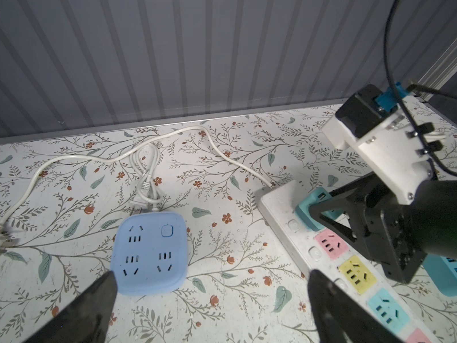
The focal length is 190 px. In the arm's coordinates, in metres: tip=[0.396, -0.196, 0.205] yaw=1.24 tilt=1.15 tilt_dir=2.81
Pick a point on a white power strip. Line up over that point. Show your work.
White power strip: at (277, 204)
Spot straight below the gripper: (207, 318)
Error right in the image ≈ 0.109 m
Error up in the image ≈ 0.133 m
Image right, in the arm's axes = (cos(yaw), sin(yaw)) = (cos(1.24), sin(1.24)) = (0.325, 0.946)
Image up, in the arm's axes = (-sin(yaw), cos(yaw)) = (-0.946, 0.325)
Move = error right × image right + error up × image up = 0.109 × (0.325, 0.946) + 0.133 × (-0.946, 0.325) = (-0.090, 0.146) m
New position = tip + move = (0.396, -0.196) + (-0.090, 0.146) = (0.306, -0.050) m
Length of the move = √((-0.090)² + 0.146²) = 0.172 m
Lined up already (within 0.02 m)? 0.172 ≥ 0.02, so no
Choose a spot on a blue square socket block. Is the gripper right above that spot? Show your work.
Blue square socket block: at (149, 260)
Spot straight below the gripper: (207, 318)
Error right in the image ≈ -0.075 m
Error up in the image ≈ 0.057 m
Image right, in the arm's axes = (cos(yaw), sin(yaw)) = (cos(1.24), sin(1.24)) = (0.325, 0.946)
Image up, in the arm's axes = (-sin(yaw), cos(yaw)) = (-0.946, 0.325)
Move = error right × image right + error up × image up = -0.075 × (0.325, 0.946) + 0.057 × (-0.946, 0.325) = (-0.078, -0.052) m
New position = tip + move = (0.396, -0.196) + (-0.078, -0.052) = (0.318, -0.248) m
Length of the move = √((-0.078)² + (-0.052)²) = 0.094 m
Lined up (within 0.02 m)? 0.094 ≥ 0.02, so no
